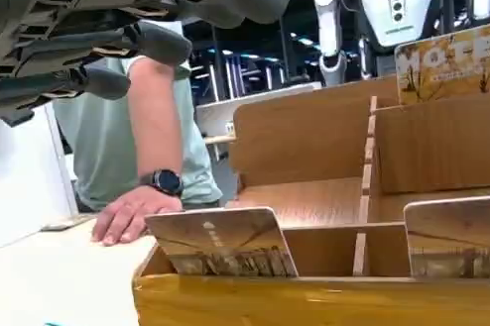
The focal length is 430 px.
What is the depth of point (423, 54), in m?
0.22
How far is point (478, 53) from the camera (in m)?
0.22
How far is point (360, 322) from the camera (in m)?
0.16
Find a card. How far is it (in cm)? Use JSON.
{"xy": [465, 61], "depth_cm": 22.0}
